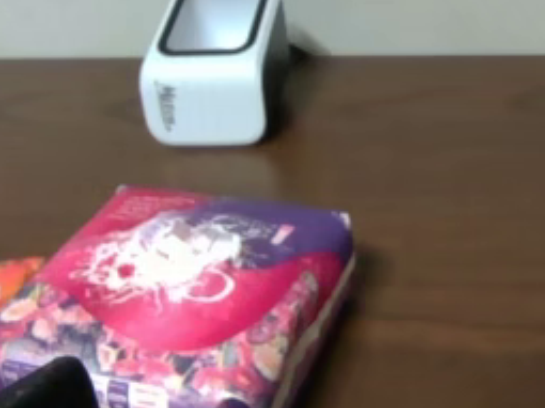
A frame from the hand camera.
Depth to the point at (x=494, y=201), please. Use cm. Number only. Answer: 39.6
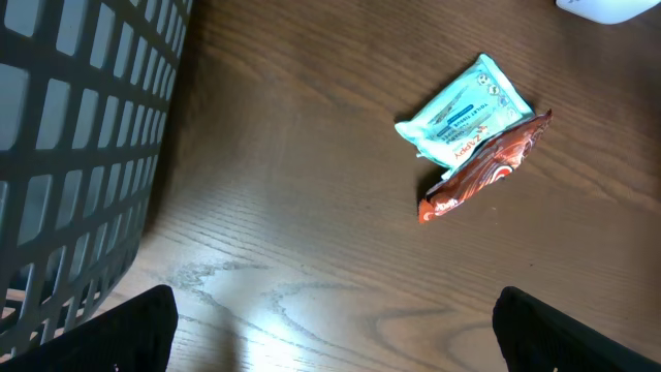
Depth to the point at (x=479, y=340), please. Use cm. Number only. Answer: 40.7
